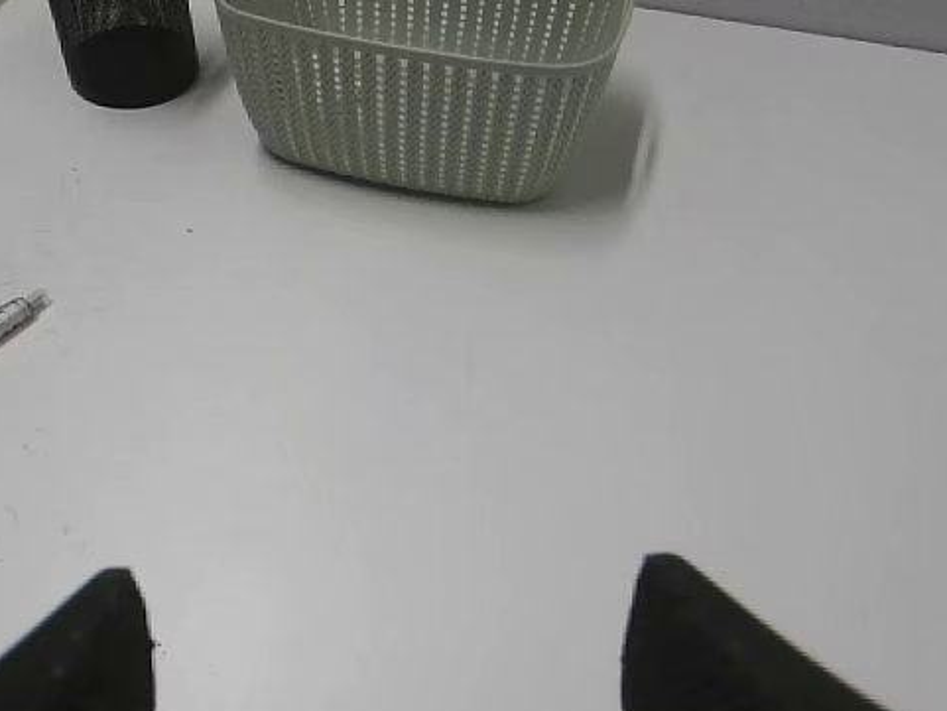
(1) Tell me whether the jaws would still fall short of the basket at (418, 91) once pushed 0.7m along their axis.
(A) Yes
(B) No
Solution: B
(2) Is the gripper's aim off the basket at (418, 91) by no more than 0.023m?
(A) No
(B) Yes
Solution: A
